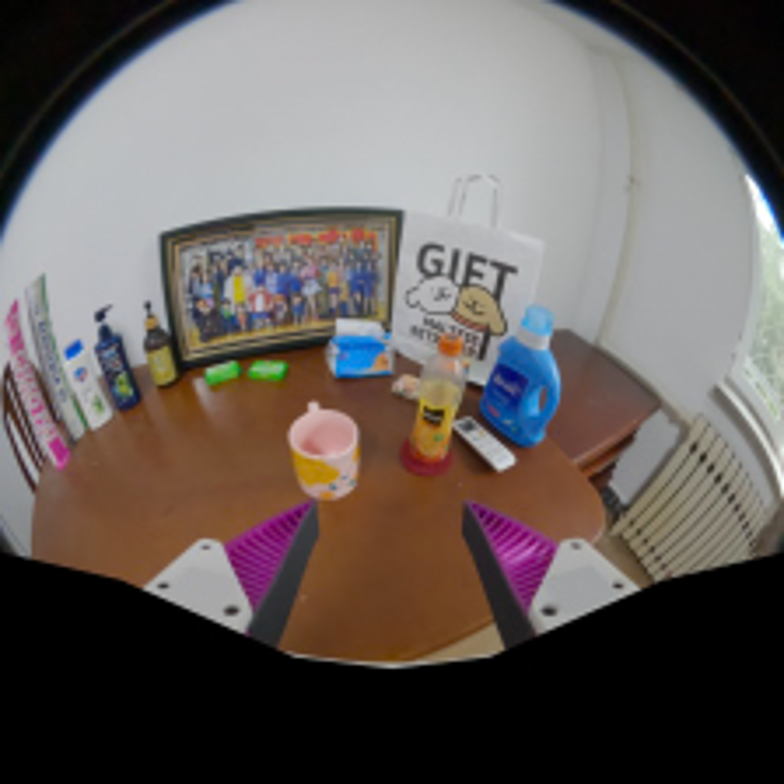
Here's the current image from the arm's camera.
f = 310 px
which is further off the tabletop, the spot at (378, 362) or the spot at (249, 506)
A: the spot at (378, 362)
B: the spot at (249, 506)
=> A
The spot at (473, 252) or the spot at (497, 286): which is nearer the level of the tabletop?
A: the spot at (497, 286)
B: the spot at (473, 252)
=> A
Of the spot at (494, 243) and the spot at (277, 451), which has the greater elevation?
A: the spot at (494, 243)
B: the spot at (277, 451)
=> A
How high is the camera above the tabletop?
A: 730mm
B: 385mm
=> B
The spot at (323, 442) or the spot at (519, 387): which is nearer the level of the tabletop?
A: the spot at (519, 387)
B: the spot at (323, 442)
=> B
